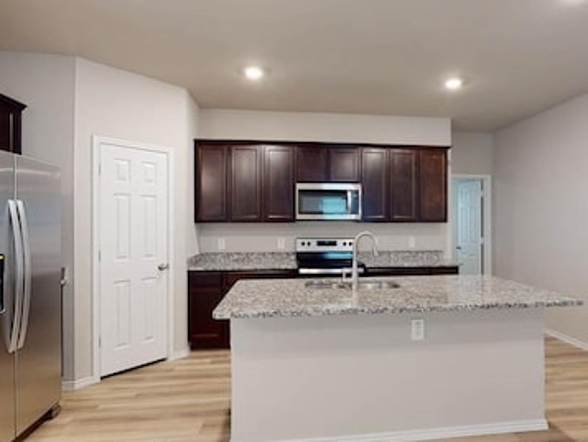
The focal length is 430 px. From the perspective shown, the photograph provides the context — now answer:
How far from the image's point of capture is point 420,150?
5.22 m

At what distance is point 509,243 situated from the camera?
5811mm

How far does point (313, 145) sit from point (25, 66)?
279 centimetres

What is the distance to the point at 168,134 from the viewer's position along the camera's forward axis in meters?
4.39

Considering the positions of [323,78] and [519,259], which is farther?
[519,259]

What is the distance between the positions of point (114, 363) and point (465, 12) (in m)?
3.91

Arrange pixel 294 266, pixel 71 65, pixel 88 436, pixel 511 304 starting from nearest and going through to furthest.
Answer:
1. pixel 511 304
2. pixel 88 436
3. pixel 71 65
4. pixel 294 266

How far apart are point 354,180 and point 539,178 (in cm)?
231

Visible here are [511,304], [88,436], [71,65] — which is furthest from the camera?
[71,65]

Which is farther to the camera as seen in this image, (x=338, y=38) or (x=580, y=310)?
(x=580, y=310)

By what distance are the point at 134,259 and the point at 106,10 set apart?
211cm

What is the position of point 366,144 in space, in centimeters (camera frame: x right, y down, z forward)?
(90, -93, 517)

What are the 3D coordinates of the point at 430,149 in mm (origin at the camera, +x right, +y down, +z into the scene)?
(1720, -890, 5219)

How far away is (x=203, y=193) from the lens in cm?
504

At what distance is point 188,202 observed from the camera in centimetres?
481

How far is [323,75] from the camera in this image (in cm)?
390

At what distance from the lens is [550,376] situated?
3.55 meters

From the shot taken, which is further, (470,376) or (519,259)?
(519,259)

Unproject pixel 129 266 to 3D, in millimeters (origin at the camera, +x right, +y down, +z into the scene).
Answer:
(-1457, 408, 4085)

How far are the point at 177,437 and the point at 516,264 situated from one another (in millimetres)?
4804

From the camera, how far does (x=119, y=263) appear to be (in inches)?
158

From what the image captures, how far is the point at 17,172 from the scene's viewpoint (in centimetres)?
274

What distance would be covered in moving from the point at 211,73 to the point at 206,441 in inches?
116
